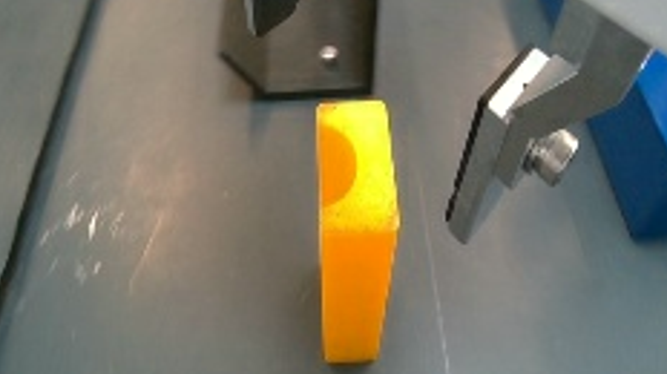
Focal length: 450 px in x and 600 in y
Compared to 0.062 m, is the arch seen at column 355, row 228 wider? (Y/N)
N.
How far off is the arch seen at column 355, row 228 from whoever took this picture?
161 mm or so.
